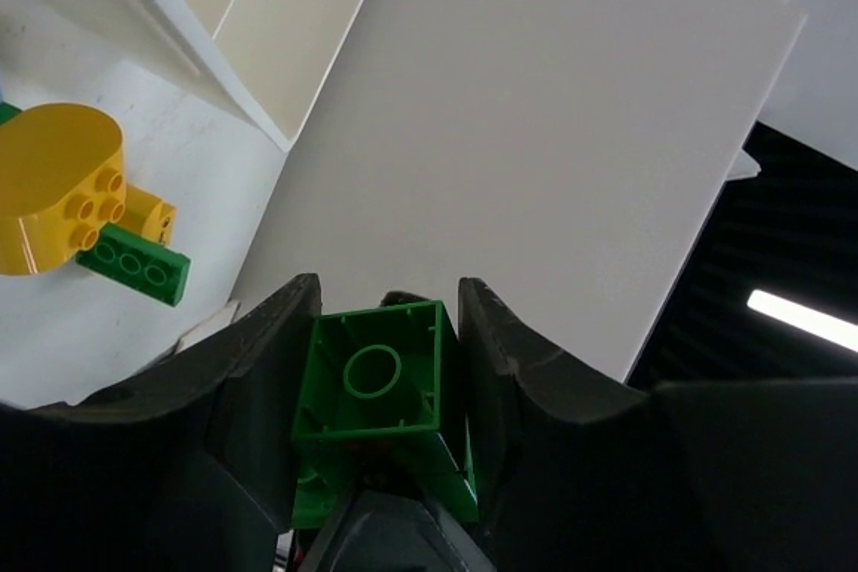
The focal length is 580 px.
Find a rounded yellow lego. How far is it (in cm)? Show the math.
Pixel: (37, 186)
Endpoints: (4, 124), (77, 250)
Size in the image = √((77 - 4)² + (250 - 124)²) = 146 px
True size ≈ 5.1 cm
Distance from the camera = focal length · true size / size in the image = 580 · 5.1 / 146 = 20.3 cm
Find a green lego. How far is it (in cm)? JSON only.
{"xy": [127, 259], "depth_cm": 32.8}
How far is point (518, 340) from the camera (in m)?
0.097
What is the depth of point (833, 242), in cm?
307.3
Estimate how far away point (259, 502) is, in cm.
8.8
